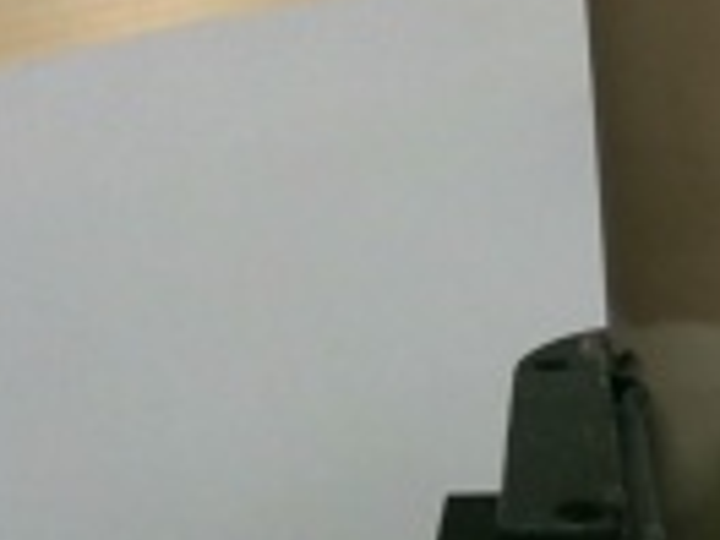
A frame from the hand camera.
Input: What is the distance between the camera and the handle located at <700, 242>?
(A) 12.9 centimetres
(B) 33.0 centimetres
(C) 20.6 centimetres
(D) 8.0 centimetres
Output: (D)
Input: For this image, determine the depth of the surface at <630, 428>.
(A) 14.1 centimetres
(B) 8.7 centimetres
Output: (B)
Input: Does the camera see the surface at <199, 384> from a shorter distance than the surface at <182, 160>?
(A) No
(B) Yes
Output: (B)
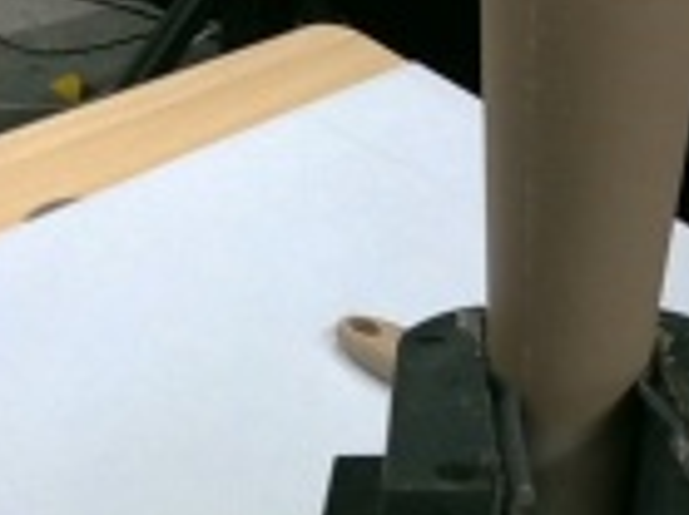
Input: What is the distance between the camera and the surface at <166, 155>?
(A) 56.1 centimetres
(B) 19.7 centimetres
(C) 33.2 centimetres
(D) 94.6 centimetres
Output: (A)
Input: For this image, determine the depth of the surface at <91, 274>.
(A) 24.3 centimetres
(B) 87.0 centimetres
(C) 46.0 centimetres
Output: (C)
Input: Does the camera see the surface at <126, 27> from a shorter distance than the surface at <270, 443>?
(A) No
(B) Yes
Output: (A)
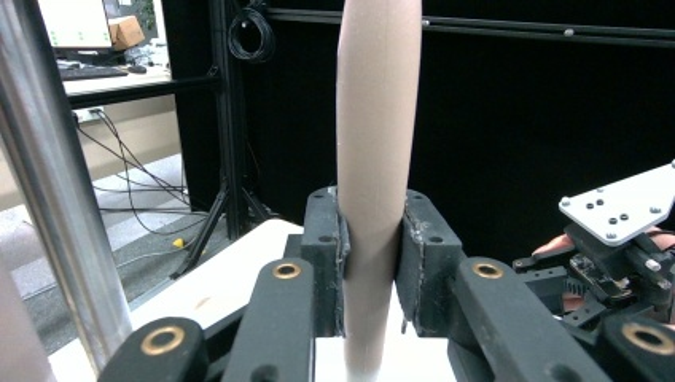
Input: What is the distance between the camera and the surface at <561, 231>?
(A) 228.6 centimetres
(B) 105.8 centimetres
Output: (B)
Input: For this image, determine the depth of the surface at <524, 296>.
(A) 3.0 centimetres
(B) 6.2 centimetres
Output: (B)
Input: Does the camera see the wooden handle located at <378, 159> from a shorter distance than the surface at <642, 139>?
(A) Yes
(B) No
Output: (A)
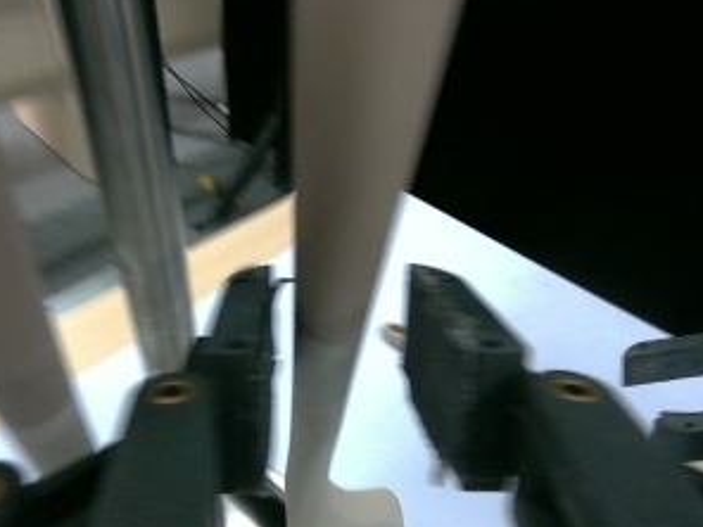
Input: What is the distance between the camera and the steel pole located at <127, 188>?
(A) 5.3 centimetres
(B) 10.8 centimetres
Output: (B)
Input: For this image, determine the depth of the surface at <184, 157>.
(A) 369.0 centimetres
(B) 255.0 centimetres
(C) 176.3 centimetres
(D) 121.8 centimetres
Output: (C)
Input: Does the camera see the surface at <162, 274> from a shorter distance than the surface at <10, 62>?
(A) Yes
(B) No
Output: (A)
